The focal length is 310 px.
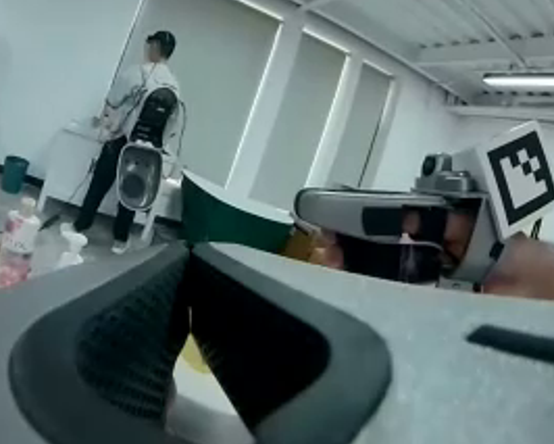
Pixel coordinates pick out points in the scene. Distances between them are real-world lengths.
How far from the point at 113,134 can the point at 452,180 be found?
2091 millimetres

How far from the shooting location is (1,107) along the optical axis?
196.2cm

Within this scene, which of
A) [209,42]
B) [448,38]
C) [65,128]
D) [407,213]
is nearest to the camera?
[407,213]

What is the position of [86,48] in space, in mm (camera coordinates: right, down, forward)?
(-1667, -1450, 2140)

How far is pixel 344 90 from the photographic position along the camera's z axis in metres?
3.63

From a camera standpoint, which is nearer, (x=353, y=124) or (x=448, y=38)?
(x=448, y=38)

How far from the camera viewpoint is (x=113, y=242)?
2295 mm

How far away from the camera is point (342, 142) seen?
3.96 metres

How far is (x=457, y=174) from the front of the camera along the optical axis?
0.23 meters

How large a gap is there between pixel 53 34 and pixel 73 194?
4.876 feet

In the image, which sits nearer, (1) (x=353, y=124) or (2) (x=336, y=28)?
(2) (x=336, y=28)

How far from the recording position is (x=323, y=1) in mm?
2604

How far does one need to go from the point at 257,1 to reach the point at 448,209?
133.77 inches

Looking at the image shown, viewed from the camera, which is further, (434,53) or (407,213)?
(434,53)

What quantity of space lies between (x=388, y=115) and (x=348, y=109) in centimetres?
72.6

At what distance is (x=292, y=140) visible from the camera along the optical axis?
359.6 centimetres

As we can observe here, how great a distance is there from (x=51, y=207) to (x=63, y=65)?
128.3 centimetres

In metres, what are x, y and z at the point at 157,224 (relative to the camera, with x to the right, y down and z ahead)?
(-1.104, 0.065, 2.929)

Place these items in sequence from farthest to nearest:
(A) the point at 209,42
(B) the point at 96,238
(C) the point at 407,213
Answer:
1. (A) the point at 209,42
2. (B) the point at 96,238
3. (C) the point at 407,213

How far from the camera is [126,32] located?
2260 mm

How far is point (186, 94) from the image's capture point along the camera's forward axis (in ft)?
9.30

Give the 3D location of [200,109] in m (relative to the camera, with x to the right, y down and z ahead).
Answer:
(-0.736, -1.098, 2.968)

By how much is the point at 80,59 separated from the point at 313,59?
100.71 inches
